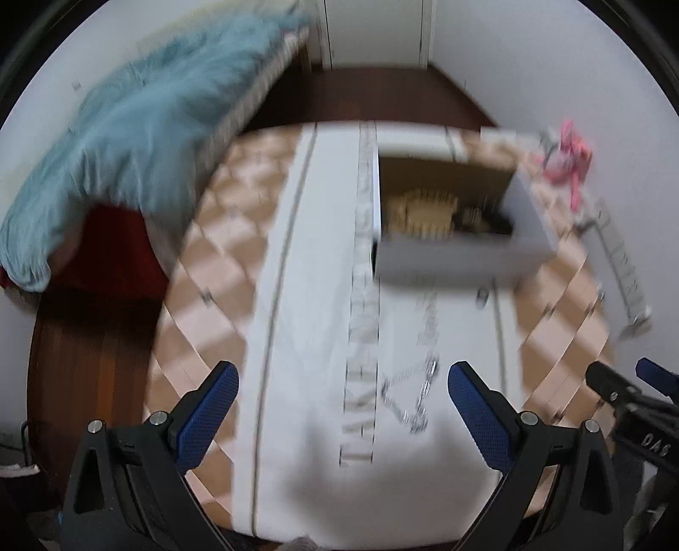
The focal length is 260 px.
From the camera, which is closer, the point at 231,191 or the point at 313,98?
the point at 231,191

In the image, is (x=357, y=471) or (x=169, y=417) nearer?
(x=169, y=417)

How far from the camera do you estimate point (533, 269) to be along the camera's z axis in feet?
0.70

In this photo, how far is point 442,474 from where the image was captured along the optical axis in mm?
170

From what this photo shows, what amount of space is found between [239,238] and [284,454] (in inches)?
9.35

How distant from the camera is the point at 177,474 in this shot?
0.140 feet

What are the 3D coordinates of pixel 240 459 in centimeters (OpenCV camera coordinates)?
(-9.0, 15.5, 18.6)

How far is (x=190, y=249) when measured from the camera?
0.29 m

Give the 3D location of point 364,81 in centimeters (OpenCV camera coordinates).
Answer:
(17.7, -150.0, 144.7)

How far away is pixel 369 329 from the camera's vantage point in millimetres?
234

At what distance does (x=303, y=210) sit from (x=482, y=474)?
341 mm

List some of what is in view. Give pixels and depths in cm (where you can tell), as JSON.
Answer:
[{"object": "box", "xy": [458, 254], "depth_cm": 20.5}, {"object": "necklace", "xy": [410, 394]}]

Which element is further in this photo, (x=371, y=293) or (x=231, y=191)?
(x=231, y=191)

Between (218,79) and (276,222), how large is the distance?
1.388 ft

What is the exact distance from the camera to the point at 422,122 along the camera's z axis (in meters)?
1.14

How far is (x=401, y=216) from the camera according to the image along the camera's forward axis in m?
0.28

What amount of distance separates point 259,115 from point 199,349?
5.150 ft

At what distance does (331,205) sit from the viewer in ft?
0.99
